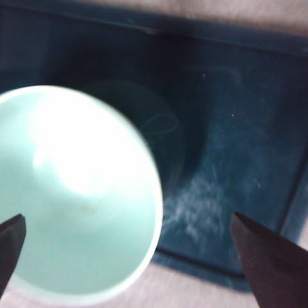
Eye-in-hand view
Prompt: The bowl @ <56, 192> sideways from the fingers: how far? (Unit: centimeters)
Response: 5.3 cm to the left to line up with the bowl @ <56, 192>.

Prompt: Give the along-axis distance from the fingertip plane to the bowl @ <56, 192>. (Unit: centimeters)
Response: About 8.2 cm along the axis.

